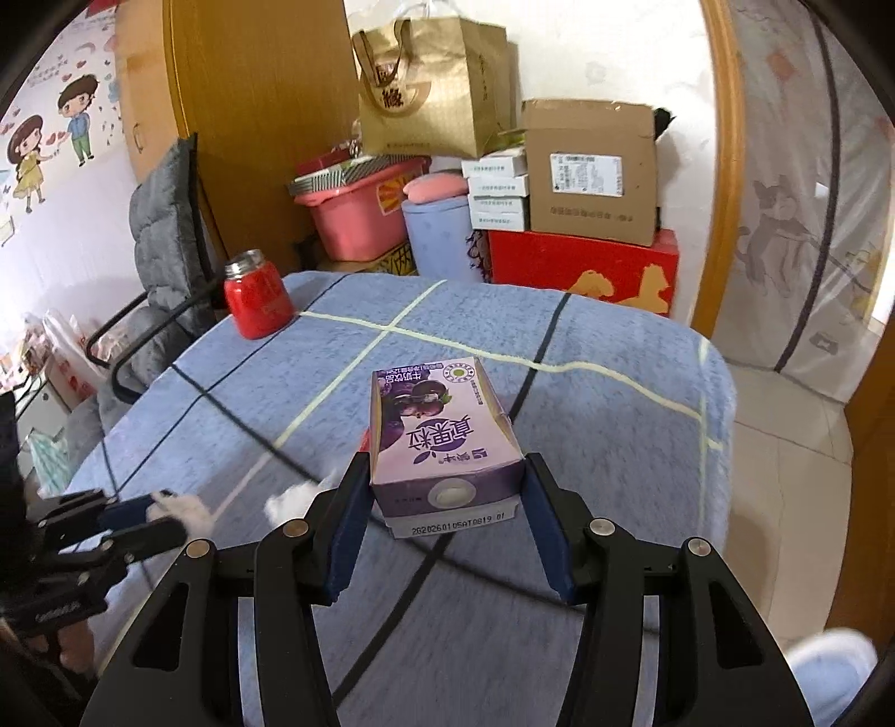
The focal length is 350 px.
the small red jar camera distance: 0.368 metres
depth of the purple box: 0.117 metres
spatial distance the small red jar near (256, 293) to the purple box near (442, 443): 0.362 metres
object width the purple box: 0.050 metres
